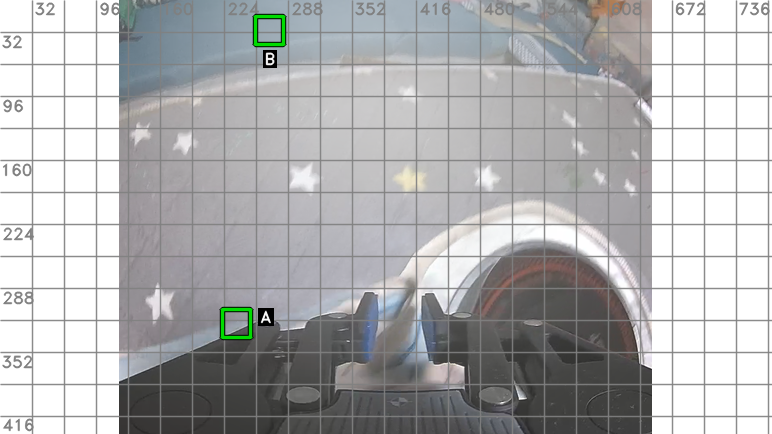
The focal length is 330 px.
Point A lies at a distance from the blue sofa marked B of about 941 millimeters.
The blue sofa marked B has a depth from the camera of 833 millimeters.
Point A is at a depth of 179 millimeters.
